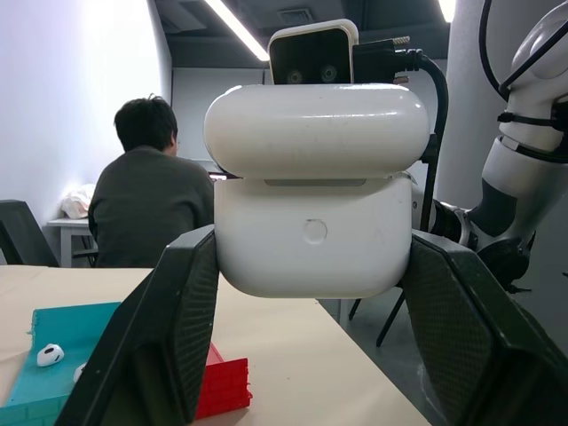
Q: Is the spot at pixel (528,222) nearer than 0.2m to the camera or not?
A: No.
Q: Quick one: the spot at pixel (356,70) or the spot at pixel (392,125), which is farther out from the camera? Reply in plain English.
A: The spot at pixel (356,70), by depth.
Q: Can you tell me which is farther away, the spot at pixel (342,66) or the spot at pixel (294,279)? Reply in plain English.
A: The spot at pixel (342,66), it's more distant.
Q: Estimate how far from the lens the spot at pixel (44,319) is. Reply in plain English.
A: About 0.329m.
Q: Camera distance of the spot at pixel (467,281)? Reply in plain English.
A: Somewhere near 0.066m.
